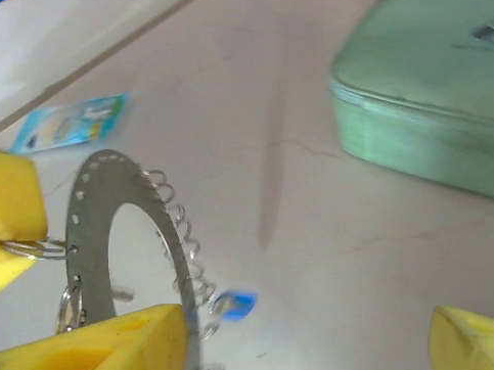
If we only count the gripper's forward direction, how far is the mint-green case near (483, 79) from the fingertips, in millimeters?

263 mm

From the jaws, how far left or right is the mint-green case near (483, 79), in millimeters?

Right: 144 mm

